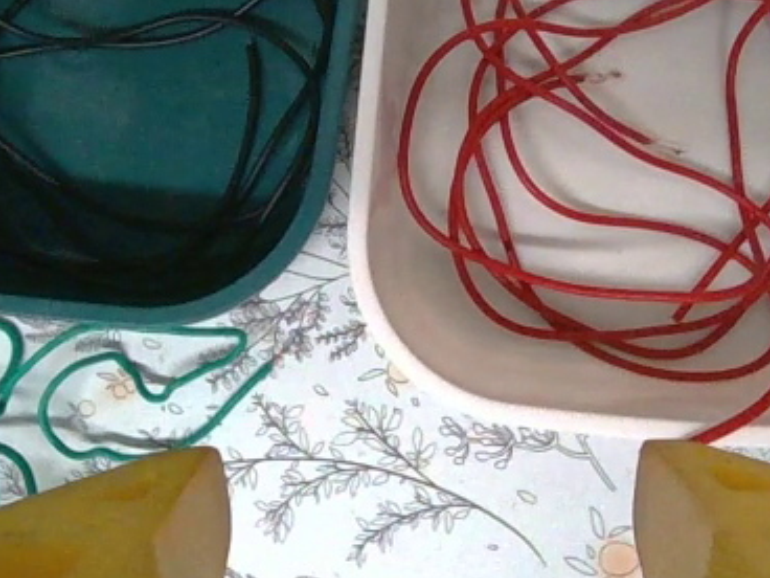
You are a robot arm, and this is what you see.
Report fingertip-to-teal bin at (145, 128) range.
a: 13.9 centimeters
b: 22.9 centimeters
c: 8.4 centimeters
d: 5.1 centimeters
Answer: b
